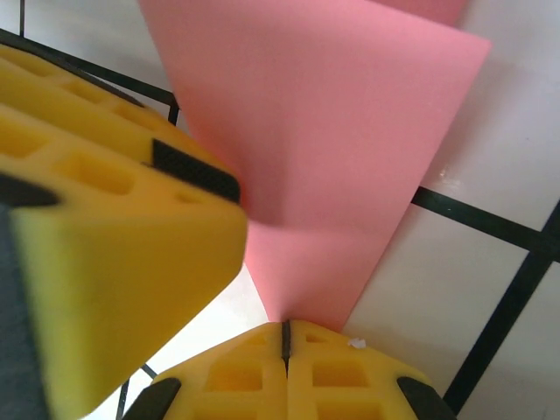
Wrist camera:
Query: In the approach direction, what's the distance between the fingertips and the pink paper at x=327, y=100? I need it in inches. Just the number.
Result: 0.2
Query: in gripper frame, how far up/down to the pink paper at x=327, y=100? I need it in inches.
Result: up: 2.4
